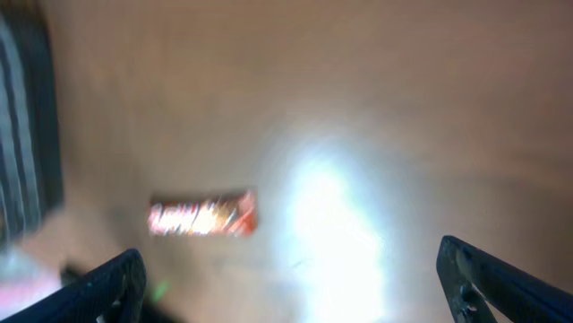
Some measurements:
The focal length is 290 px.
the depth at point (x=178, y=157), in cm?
39.3
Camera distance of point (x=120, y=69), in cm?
38.8
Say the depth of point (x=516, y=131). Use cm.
23.8
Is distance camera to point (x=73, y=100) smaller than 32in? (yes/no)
Yes
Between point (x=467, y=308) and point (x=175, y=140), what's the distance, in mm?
369
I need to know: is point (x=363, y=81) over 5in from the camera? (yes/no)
Yes
